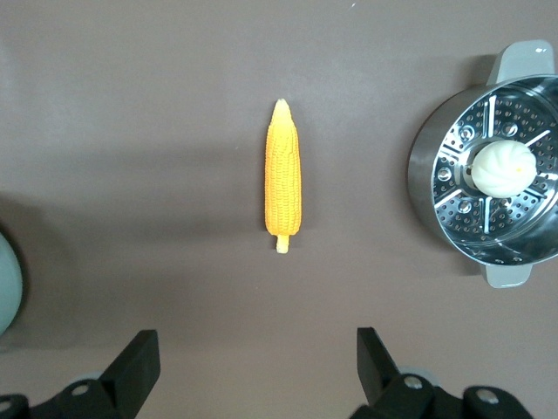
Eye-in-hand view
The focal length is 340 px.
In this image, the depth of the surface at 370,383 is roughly 12.7 centimetres.
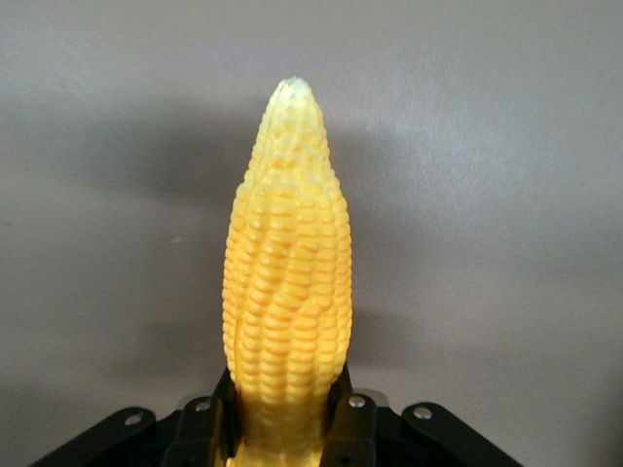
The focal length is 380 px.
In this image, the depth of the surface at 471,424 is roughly 18.3 centimetres.
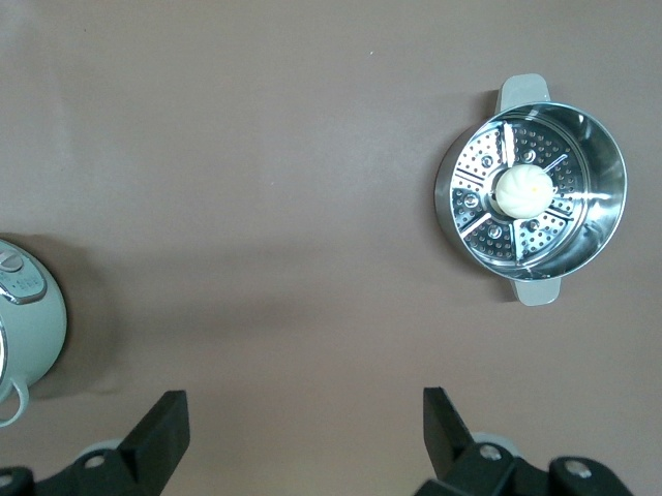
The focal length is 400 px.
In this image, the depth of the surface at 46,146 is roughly 58.2 centimetres.
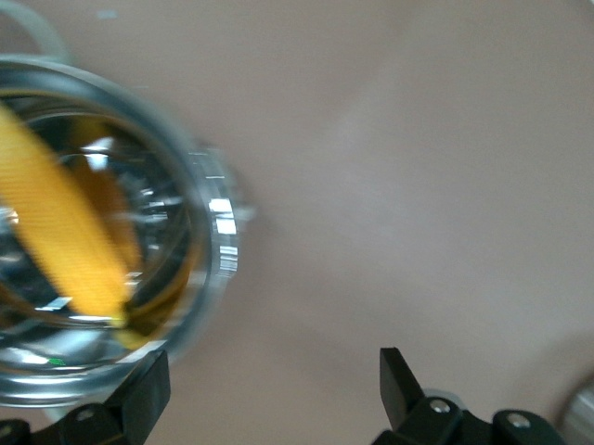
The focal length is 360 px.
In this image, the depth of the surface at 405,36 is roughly 38.2 centimetres.
